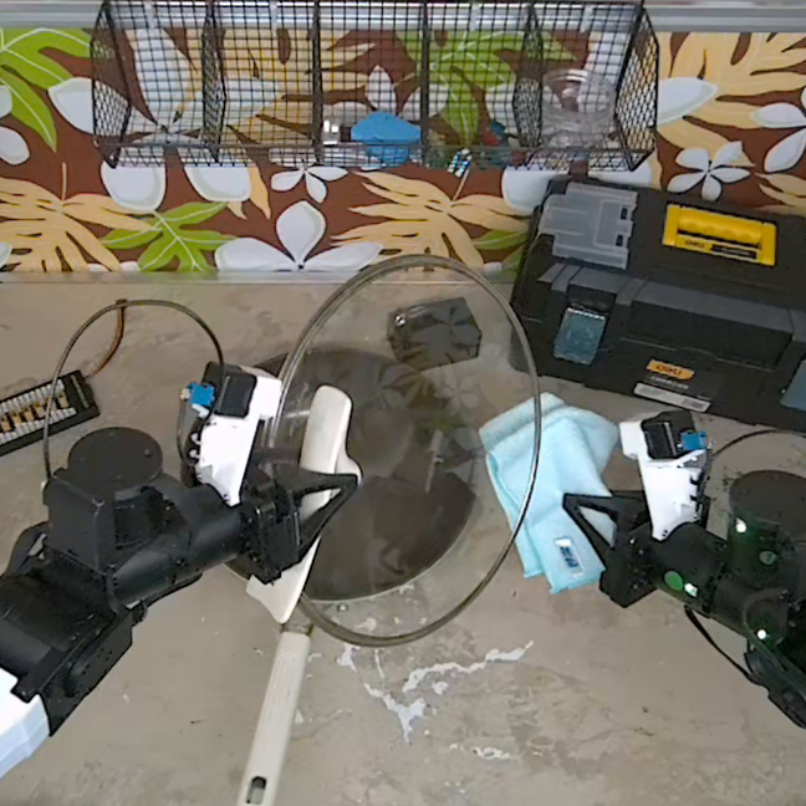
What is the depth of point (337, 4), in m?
0.935
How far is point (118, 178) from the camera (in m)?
1.148
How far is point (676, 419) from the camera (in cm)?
68.2
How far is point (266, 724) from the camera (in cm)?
75.5
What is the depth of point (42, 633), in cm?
53.3
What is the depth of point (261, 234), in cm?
121.9
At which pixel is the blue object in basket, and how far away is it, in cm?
(388, 137), 96.4 cm
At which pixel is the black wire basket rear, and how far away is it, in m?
(281, 64), 1.003 m
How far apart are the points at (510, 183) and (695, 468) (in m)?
0.574
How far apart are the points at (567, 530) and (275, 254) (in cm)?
54.0
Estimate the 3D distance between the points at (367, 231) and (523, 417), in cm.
49.7
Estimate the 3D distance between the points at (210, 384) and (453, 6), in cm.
53.7
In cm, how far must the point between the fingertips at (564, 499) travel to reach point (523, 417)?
7.8
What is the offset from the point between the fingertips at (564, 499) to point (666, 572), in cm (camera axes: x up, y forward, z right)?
-4.1, -10.0, 5.2
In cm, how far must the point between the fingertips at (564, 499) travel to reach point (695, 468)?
13.5
